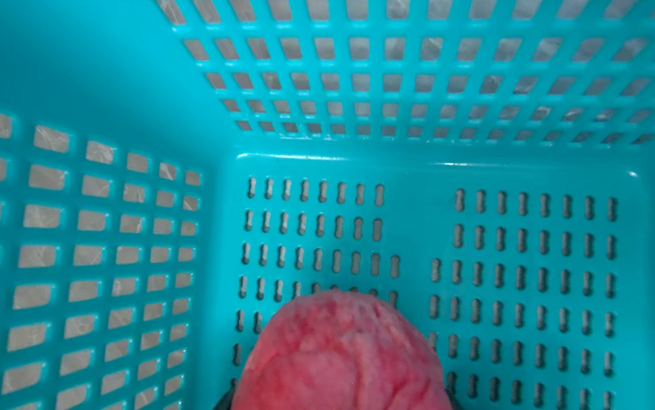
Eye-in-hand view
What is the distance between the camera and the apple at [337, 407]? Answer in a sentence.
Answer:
The camera is 64 mm from the apple at [337, 407].
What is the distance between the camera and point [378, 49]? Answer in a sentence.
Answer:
The camera is 102 mm from point [378, 49].
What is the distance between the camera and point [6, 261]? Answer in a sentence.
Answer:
The camera is 91 mm from point [6, 261].
